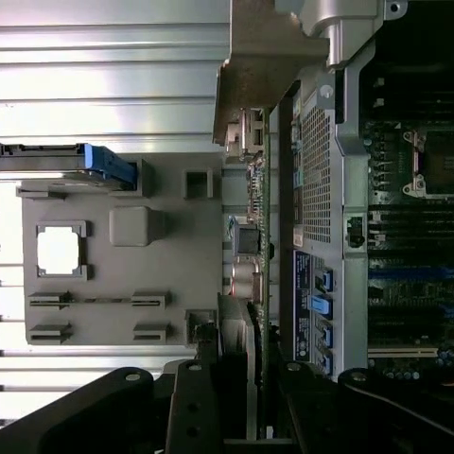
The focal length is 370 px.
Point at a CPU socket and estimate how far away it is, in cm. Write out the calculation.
Location: (453, 161)
Opposite edges: (449, 127), (449, 197)
Span in the image = 197 − 127 = 70 px
Real span ≈ 7.3 cm
Depth = focal length × real span / span in the image = 370 × 7.3 / 70 = 38.6 cm
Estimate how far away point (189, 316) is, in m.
0.389
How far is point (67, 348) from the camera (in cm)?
41.8
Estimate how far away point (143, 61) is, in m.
0.405
